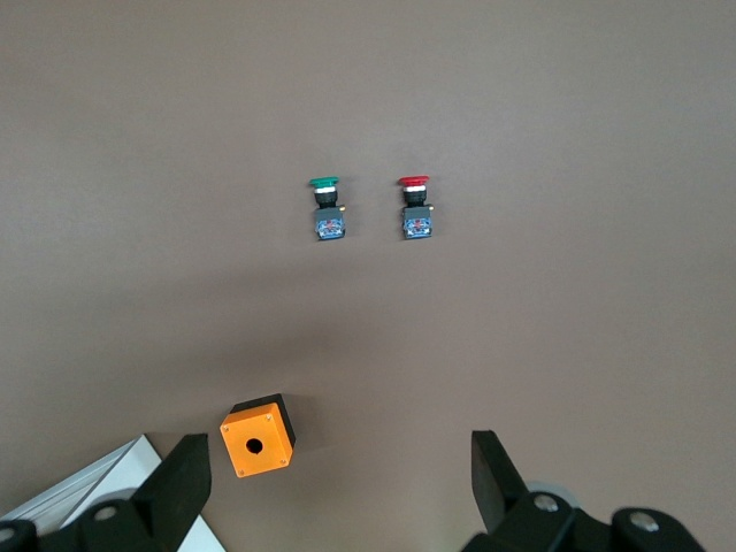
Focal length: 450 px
distance from the spot at pixel (61, 357) to the spot at pixel (421, 344) (cm):
51
the spot at pixel (399, 276) → the spot at pixel (158, 174) length (cm):
35
depth of the spot at pixel (399, 276) (cm):
61
the spot at pixel (498, 51) distance to camera (cm):
55
